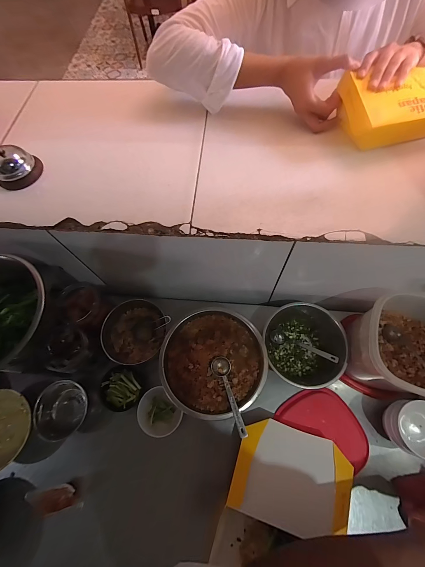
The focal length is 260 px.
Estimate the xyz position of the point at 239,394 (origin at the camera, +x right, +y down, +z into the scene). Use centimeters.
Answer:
(5.2, 21.5, 49.8)

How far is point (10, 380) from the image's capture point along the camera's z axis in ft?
2.01

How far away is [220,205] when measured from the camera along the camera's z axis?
419 millimetres

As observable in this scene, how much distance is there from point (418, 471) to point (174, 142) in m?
0.79

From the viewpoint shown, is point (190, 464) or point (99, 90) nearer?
point (99, 90)

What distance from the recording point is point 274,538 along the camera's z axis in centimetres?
44.9

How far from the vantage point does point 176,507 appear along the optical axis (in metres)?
0.59

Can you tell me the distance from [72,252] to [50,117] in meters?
0.28

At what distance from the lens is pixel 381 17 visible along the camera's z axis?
0.50 metres

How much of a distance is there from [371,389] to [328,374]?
0.11 meters

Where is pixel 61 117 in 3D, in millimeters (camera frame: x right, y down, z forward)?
(-304, -336, 518)

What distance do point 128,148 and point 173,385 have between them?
468 millimetres

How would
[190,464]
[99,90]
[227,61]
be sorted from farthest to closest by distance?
[190,464], [99,90], [227,61]

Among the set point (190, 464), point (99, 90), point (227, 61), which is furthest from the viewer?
point (190, 464)

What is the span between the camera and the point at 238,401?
0.49 metres

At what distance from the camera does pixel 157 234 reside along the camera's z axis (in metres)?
0.41

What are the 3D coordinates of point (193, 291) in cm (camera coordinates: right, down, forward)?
(-4.9, 2.1, 66.3)

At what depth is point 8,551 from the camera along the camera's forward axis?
472 millimetres

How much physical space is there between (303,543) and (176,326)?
397 millimetres

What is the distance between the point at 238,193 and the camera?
42.5 cm

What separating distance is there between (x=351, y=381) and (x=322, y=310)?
0.18m

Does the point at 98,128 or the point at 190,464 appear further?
the point at 190,464

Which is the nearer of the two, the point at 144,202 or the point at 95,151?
the point at 144,202
